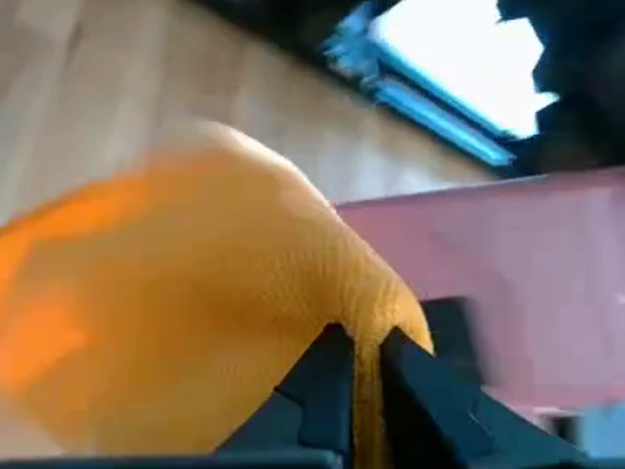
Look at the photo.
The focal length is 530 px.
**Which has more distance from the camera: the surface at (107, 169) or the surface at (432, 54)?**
the surface at (432, 54)

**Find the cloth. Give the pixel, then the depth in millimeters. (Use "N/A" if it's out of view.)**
(353, 328), 96 mm

